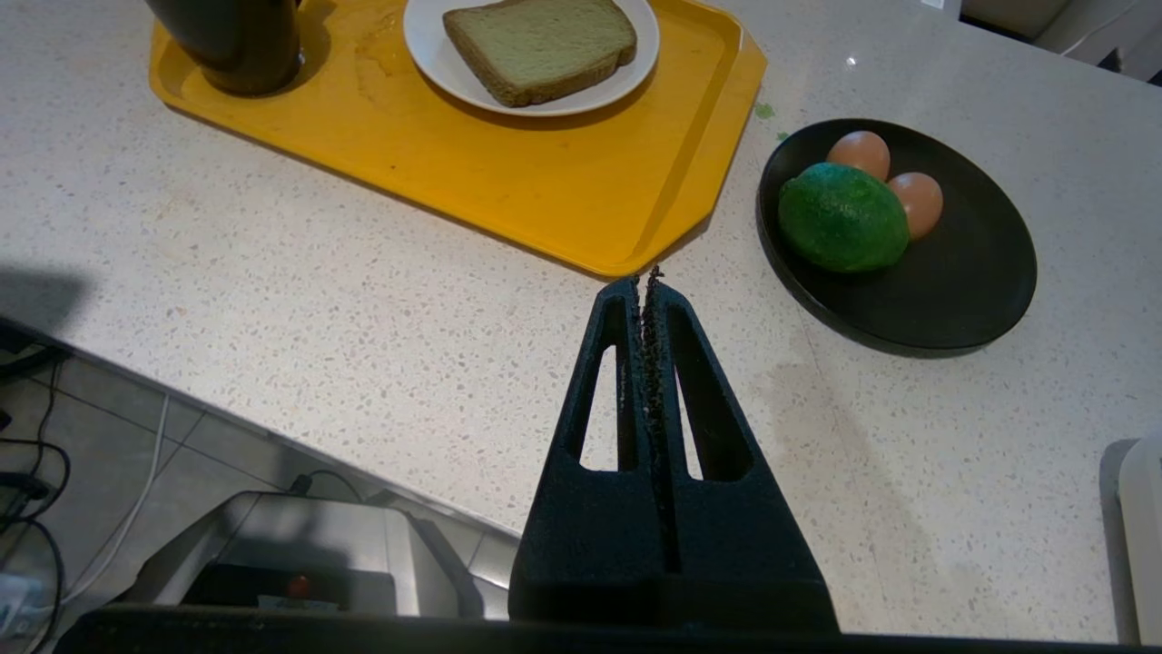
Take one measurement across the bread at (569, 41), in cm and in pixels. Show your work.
Physical size ~ 13.4 cm
Endpoints: (467, 62), (633, 29)
Size in the image = sqrt((633 - 467)**2 + (62 - 29)**2) = 169 px
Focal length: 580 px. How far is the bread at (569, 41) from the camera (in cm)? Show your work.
Depth = focal length * physical size / size in the image = 580 * 13.4 / 169 = 46.0 cm
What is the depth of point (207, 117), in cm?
40.2
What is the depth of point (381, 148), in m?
0.414
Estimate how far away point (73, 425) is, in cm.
110.4
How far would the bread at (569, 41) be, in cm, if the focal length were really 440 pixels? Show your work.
Depth = focal length * physical size / size in the image = 440 * 13.4 / 169 = 34.9 cm
